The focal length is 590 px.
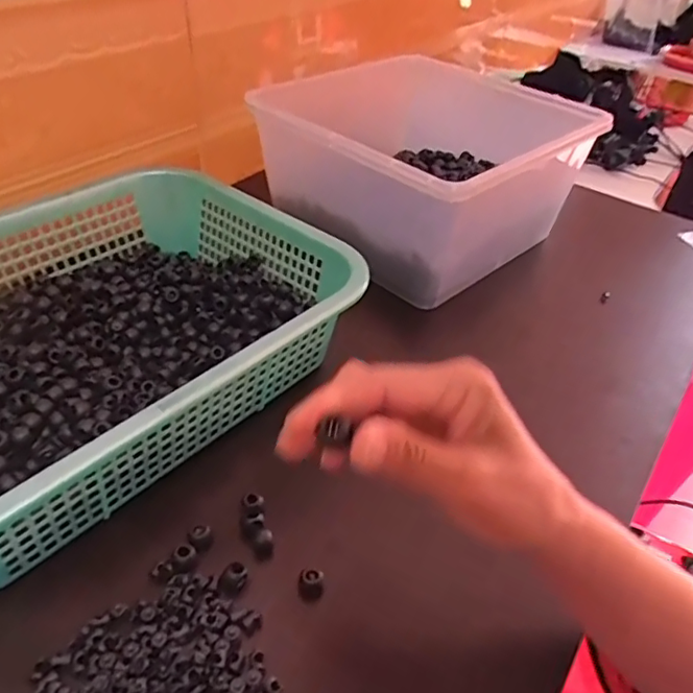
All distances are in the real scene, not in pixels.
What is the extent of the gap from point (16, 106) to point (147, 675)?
0.487m

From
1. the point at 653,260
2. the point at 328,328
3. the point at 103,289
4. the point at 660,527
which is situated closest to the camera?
the point at 328,328

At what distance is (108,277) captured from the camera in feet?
1.808

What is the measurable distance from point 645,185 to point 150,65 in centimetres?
95.0

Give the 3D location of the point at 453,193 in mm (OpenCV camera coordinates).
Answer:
(91, -130, 502)

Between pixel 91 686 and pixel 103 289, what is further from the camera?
pixel 103 289

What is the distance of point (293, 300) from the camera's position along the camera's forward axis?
539 millimetres

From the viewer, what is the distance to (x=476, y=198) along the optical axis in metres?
0.518

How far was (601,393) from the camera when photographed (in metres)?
0.551

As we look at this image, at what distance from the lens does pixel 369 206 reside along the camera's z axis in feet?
1.888

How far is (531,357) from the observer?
61.0 cm

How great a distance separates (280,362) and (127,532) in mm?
163

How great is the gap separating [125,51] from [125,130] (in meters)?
0.080

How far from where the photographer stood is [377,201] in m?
0.560

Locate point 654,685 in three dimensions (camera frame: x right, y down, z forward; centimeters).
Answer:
(17.7, 19.5, 34.0)

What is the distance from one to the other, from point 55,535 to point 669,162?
136.8cm

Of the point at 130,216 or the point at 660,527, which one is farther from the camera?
the point at 660,527

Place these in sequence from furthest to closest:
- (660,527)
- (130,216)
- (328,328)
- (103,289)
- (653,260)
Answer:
1. (660,527)
2. (653,260)
3. (130,216)
4. (103,289)
5. (328,328)

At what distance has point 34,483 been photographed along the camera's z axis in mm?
315

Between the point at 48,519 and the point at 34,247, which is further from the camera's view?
the point at 34,247

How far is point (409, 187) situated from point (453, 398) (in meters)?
0.303

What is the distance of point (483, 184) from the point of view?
0.512 meters

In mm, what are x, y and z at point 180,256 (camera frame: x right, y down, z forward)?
(-174, -95, 620)
